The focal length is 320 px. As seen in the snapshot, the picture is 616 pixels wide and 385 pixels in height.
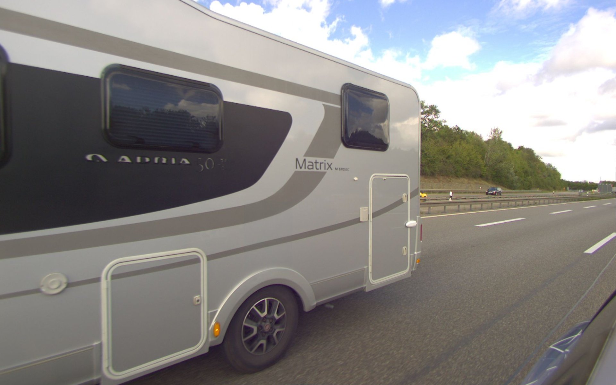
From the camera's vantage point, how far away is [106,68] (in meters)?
1.81

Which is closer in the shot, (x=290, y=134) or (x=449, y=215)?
(x=290, y=134)

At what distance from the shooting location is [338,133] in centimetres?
311

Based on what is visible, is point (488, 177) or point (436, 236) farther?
point (488, 177)

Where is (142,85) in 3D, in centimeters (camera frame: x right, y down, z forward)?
(-99, -61, 196)

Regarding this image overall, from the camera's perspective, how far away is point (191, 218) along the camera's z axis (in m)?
2.15

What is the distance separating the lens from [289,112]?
8.79ft

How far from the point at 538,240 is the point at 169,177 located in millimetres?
10522

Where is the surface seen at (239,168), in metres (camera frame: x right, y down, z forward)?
(-0.48, -0.15, 2.39)

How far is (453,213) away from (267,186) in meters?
18.0

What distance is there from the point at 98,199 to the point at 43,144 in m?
0.38

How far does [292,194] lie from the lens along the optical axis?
2762 millimetres

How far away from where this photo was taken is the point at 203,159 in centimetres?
219

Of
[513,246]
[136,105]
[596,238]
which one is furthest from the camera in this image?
[596,238]

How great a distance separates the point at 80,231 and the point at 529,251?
882cm

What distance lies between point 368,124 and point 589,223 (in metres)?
15.9

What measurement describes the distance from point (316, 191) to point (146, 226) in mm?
1486

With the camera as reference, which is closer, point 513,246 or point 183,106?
point 183,106

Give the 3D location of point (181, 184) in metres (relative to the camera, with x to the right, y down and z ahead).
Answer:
(-0.81, -0.03, 2.11)

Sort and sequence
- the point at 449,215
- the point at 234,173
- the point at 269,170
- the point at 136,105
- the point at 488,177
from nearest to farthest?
the point at 136,105
the point at 234,173
the point at 269,170
the point at 449,215
the point at 488,177

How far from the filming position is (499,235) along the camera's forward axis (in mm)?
9966

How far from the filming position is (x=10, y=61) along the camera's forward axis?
1.59 metres

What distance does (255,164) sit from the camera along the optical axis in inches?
99.0
